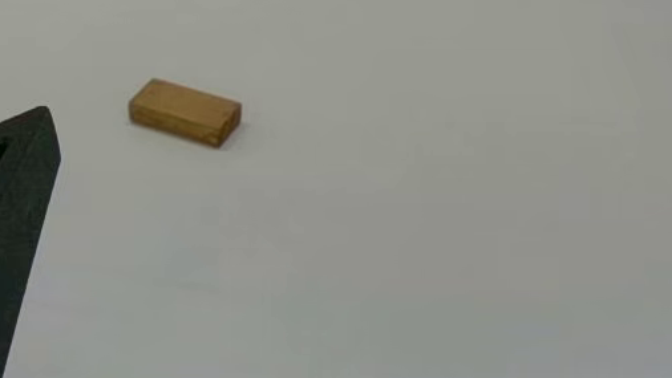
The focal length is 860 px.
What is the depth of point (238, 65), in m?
0.540
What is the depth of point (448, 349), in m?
0.373
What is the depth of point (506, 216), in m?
0.440
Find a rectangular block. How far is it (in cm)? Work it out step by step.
Position in the image: (177, 110)
Opposite edges: (133, 97), (235, 127)
Size in the image = √((235 - 133)² + (127 - 97)²) = 106 px
True size ≈ 6.1 cm
Distance from the camera = focal length × true size / size in the image = 860 × 6.1 / 106 = 49.5 cm
